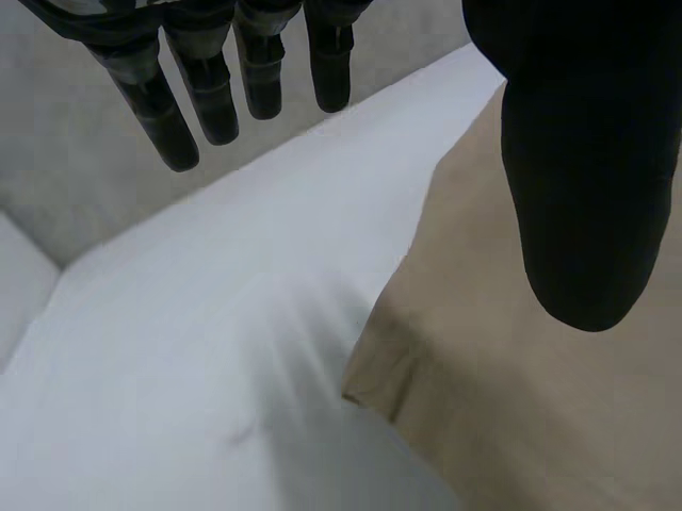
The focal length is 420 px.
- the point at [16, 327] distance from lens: 0.525 meters.
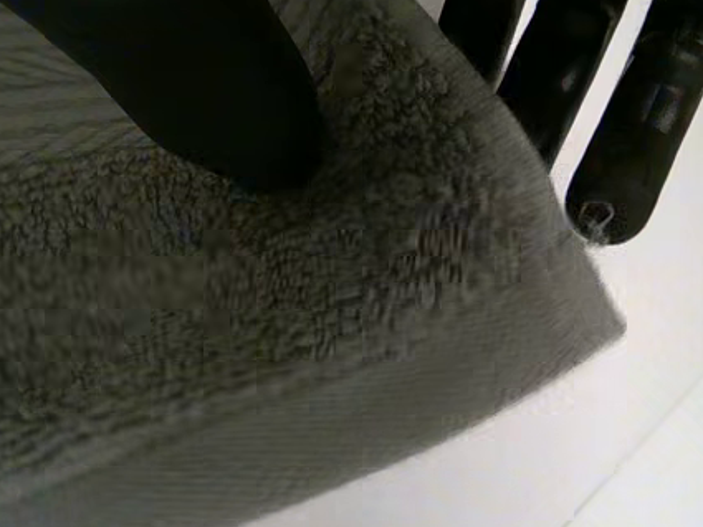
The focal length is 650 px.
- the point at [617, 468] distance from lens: 0.294 meters.
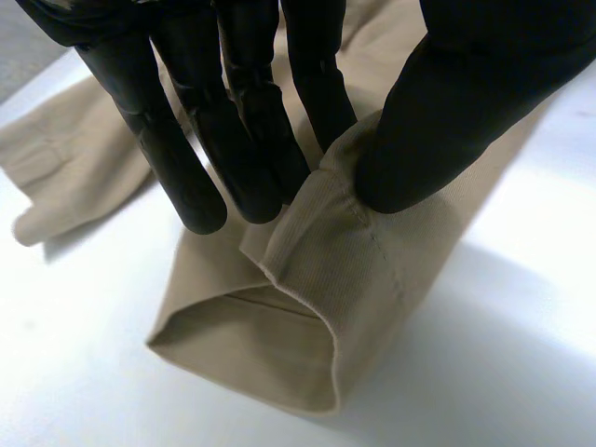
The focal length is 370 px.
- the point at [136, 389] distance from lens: 0.161 meters.
